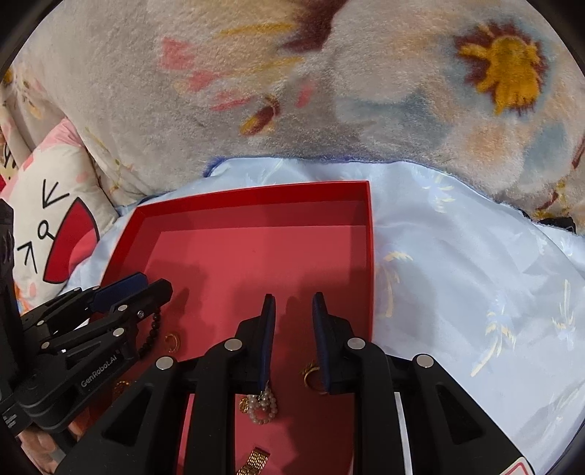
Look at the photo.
is point 455,303 nearer to camera compared to point 184,356
Write 1 for yes and 0 for no.
1
For my depth test, please say which of point 410,355 and point 170,273 is the farther object. Tell me briefly.
That would be point 170,273.
What depth would a depth sensor at the camera report for point 362,245? Tell me briefly.
Approximately 167 mm.
In terms of distance to the camera, which is greater: point 414,152 or point 468,342? Tell me briefly.
Looks like point 414,152.
How far is point 455,303 located from point 414,152? Tell me briefly.
About 117 mm apart.
Kindly provide the distance between point 362,245 and point 468,342. Tell me briefly.
~107 mm
